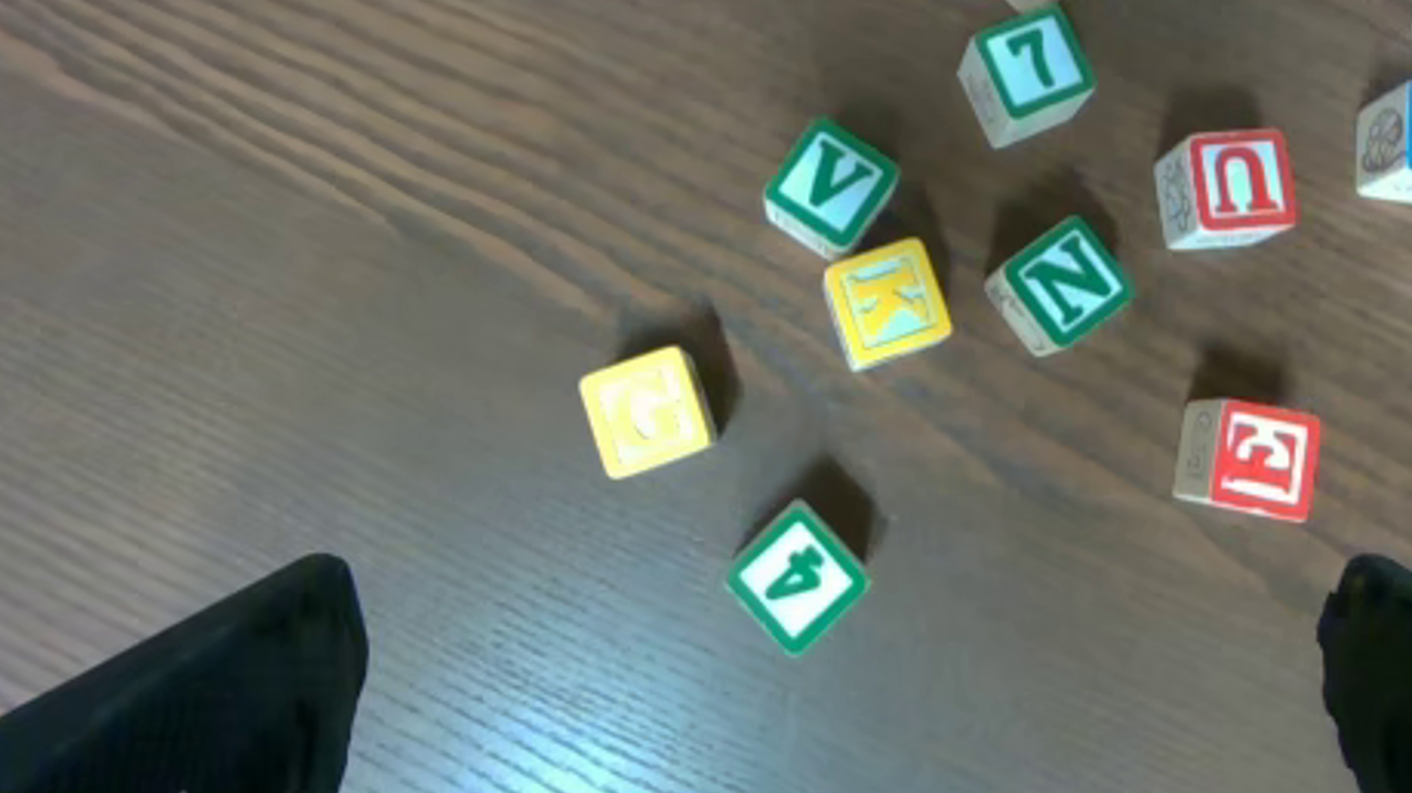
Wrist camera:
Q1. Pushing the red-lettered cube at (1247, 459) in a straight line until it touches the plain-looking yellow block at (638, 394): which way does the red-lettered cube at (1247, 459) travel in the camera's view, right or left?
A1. left

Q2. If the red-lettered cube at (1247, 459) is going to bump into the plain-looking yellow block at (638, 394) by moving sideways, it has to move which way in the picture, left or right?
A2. left

